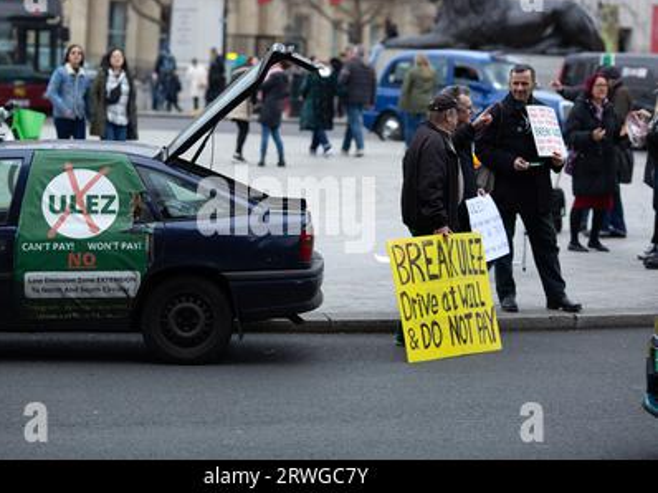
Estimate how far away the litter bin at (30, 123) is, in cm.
1635.9
